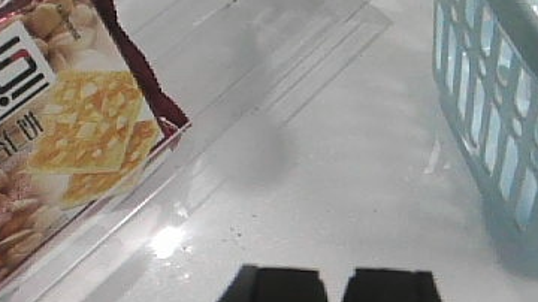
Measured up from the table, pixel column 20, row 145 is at 7.8 centimetres.
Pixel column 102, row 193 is 2.5 centimetres above the table.
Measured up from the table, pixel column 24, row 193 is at 5.6 centimetres.
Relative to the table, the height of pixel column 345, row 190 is 0.0 centimetres.
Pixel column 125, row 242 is 0.0 centimetres above the table.
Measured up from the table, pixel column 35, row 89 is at 9.6 centimetres.
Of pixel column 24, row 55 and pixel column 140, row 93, pixel column 140, row 93 is lower.
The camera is 35.6 centimetres above the table.
